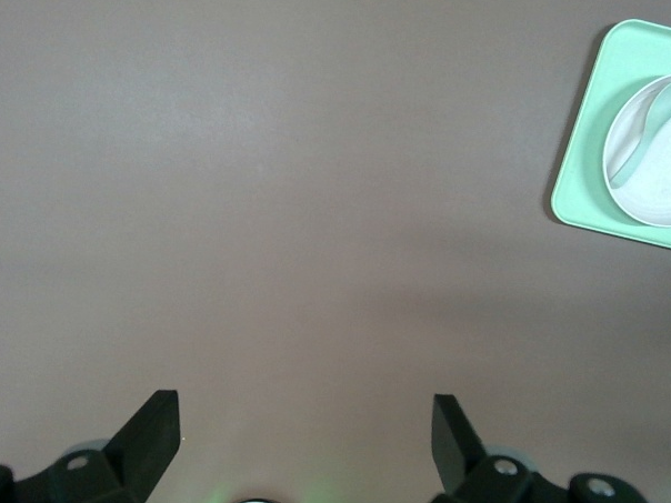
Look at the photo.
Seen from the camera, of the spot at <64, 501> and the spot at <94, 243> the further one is the spot at <94, 243>.
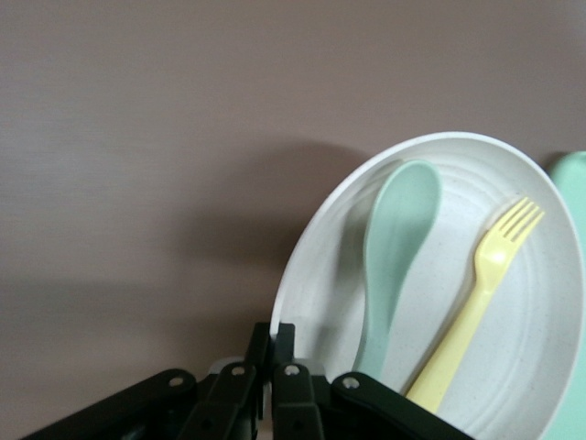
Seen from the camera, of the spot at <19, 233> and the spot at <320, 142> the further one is the spot at <320, 142>.
